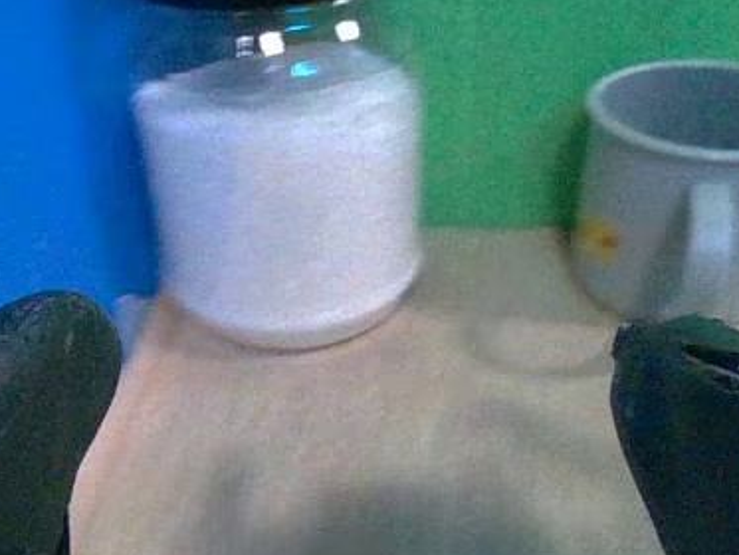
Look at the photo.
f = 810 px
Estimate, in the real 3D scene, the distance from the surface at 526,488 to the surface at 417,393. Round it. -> 2 inches
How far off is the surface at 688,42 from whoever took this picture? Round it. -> 14 inches
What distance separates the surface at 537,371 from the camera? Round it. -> 13 inches
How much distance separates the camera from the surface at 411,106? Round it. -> 13 inches
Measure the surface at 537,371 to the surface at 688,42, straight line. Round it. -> 6 inches
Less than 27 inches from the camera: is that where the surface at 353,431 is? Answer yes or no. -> yes
